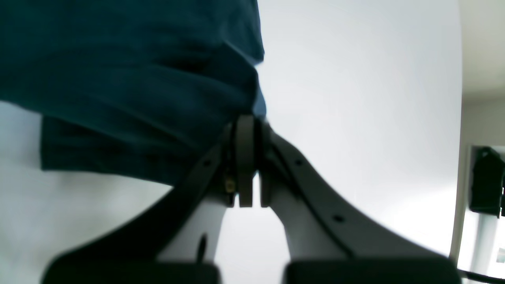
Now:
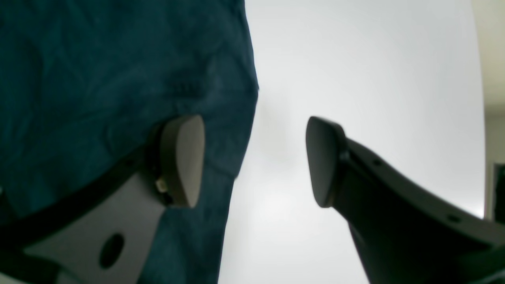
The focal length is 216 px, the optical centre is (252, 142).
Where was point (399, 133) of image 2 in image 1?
[383, 110]
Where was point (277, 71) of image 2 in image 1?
[271, 44]
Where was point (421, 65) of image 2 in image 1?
[406, 47]
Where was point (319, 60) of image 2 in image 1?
[311, 36]
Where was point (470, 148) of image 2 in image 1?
[446, 128]
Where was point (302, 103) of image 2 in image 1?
[293, 77]
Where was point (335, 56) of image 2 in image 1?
[326, 33]
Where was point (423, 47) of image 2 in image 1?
[408, 30]
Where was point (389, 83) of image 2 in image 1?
[376, 63]
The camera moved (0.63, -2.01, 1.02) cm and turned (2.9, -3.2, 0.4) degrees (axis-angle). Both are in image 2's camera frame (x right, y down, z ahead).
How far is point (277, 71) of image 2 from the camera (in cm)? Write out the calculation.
In image 1: (271, 44)
Lens distortion: small
With the camera's turn undone = (271, 44) rotated by (-2.9, 3.2, -0.4) degrees = (282, 56)
Parallax in y = 56 - 71 = -15 px
Pixels from centre = 56 - 142 = -86 px
Depth = (focal length * move down - pixels from centre * move ahead) / parallax = (216 * (-2.01) - (-86) * 1.02) / (-15) = (-434.16 - (-87.72)) / (-15) = -346.44 / (-15) = 23.1 cm
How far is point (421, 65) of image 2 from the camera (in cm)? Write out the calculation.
In image 1: (406, 47)
Lens distortion: small
With the camera's turn undone = (406, 47) rotated by (-2.9, 3.2, -0.4) degrees = (421, 55)
Parallax in y = 55 - 65 = -10 px
Pixels from centre = 55 - 142 = -87 px
Depth = (focal length * move down - pixels from centre * move ahead) / parallax = (216 * (-2.01) - (-87) * 1.02) / (-10) = (-434.16 - (-88.74)) / (-10) = -345.42 / (-10) = 34.5 cm
